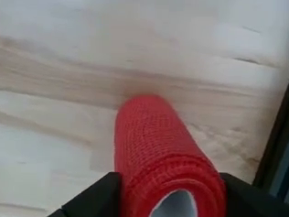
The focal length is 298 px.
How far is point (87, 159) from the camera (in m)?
0.188
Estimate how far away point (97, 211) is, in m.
0.074
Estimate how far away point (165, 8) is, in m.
0.160
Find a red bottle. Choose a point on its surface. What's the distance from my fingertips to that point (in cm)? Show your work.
Where the fingertips would meet: at (169, 183), depth ≈ 10.9 cm
Red bottle: at (166, 178), depth ≈ 8.8 cm
Forward = object depth − fingertip depth = 8.8 − 10.9 = -2.1 cm
Right of the fingertips ≈ -0.3 cm
Down from the fingertips ≈ -0.5 cm
Distance = √(forward² + right² + down²) = √((-2.1)² + (-0.3)² + (-0.5)²) = 2.2 cm
